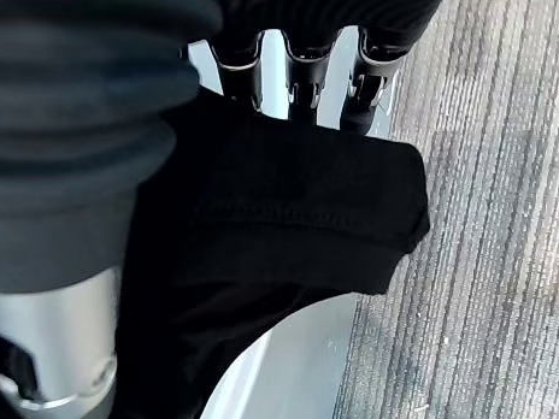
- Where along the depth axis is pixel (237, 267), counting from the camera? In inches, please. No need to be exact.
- Roughly 4 inches.
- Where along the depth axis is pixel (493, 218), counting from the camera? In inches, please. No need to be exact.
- Roughly 13 inches.
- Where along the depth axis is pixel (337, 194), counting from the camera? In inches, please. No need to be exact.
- Roughly 4 inches.
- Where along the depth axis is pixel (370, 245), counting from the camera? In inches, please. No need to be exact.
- Roughly 4 inches.
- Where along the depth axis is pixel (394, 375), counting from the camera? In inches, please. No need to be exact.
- Roughly 14 inches.
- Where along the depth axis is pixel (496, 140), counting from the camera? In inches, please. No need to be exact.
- Roughly 13 inches.
